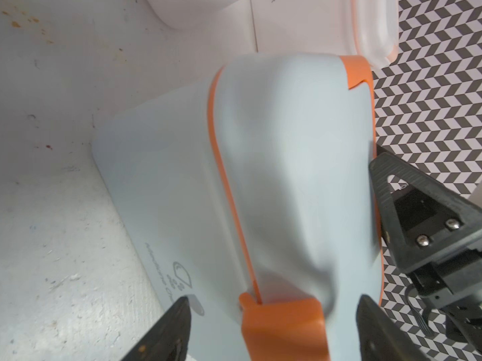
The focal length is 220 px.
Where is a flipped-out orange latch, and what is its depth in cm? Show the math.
Position in the image: (282, 328)
Endpoints: (242, 326), (325, 326)
Size in pixels = 325 - 242 = 83 px
Actual size ≈ 3.1 cm
Depth = focal length · actual size / size in pixels = 220 · 3.1 / 83 = 8.2 cm
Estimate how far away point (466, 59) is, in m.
0.518
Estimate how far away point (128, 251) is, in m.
0.177
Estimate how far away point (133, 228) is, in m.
0.164
